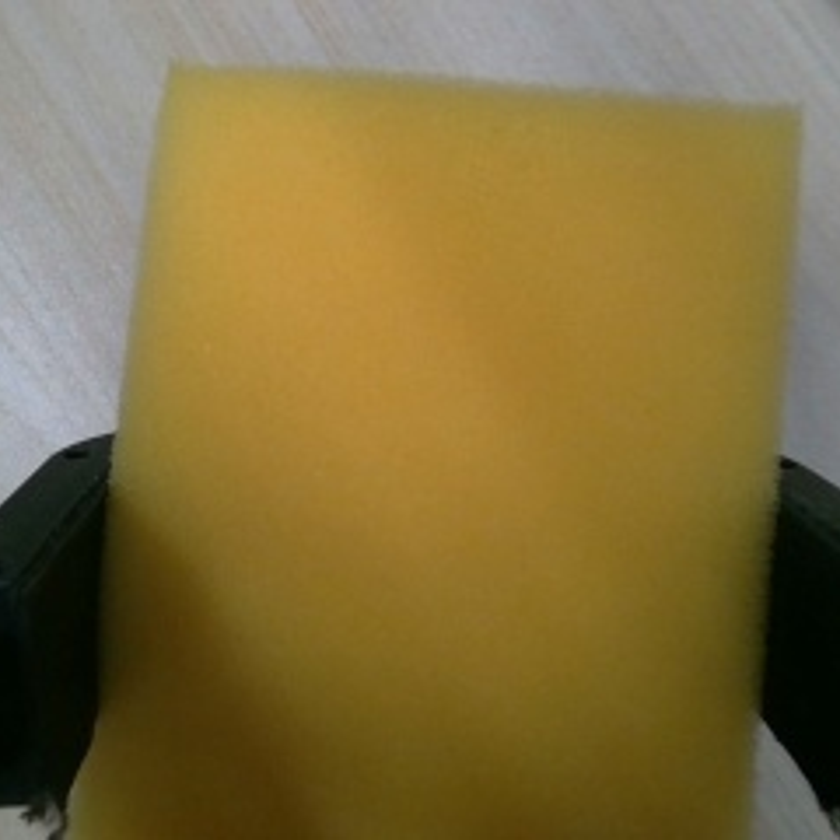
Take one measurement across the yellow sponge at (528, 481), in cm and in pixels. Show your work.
Physical span ≈ 6.7 cm
Edge pixels: (118, 447), (771, 502)
Apparent span = √((771 − 118)² + (502 − 447)²) = 655 px
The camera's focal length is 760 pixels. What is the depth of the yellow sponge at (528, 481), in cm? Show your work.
Distance = focal length × physical span ÷ apparent span = 760 × 6.7 ÷ 655 = 7.8 cm
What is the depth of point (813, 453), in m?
0.11
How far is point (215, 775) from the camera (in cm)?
7.8
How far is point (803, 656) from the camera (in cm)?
7.5
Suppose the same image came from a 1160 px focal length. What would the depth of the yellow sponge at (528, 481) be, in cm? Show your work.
Distance = focal length × physical span ÷ apparent span = 1160 × 6.7 ÷ 655 = 11.9 cm
